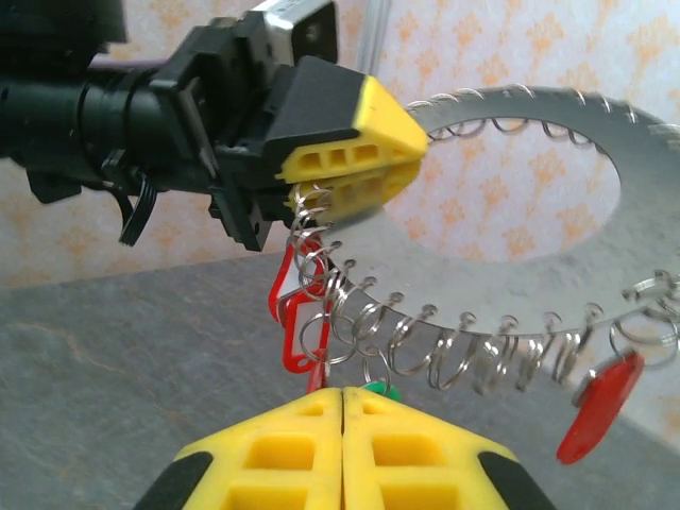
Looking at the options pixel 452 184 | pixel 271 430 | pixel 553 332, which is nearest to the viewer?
pixel 271 430

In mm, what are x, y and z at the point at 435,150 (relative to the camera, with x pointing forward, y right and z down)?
(794, 174, -194)

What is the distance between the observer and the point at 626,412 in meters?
0.573

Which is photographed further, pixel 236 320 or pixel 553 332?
pixel 236 320

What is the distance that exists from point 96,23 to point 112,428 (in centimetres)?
37.8

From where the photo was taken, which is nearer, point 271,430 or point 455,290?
point 271,430

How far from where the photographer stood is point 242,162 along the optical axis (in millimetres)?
166

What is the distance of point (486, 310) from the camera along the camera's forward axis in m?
0.123

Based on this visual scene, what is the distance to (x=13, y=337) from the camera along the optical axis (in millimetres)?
502

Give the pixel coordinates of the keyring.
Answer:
[499,287]

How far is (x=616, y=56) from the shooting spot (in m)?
0.550

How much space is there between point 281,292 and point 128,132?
98mm

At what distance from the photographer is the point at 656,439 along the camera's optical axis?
1.762 ft

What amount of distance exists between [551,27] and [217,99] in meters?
0.626

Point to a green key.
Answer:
(377, 388)

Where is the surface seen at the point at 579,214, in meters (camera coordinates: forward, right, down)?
(0.606, 0.346, -0.055)

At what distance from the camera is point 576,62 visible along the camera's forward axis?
1.926ft

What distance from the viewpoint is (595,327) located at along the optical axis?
0.375 ft

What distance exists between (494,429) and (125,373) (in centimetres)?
44.3
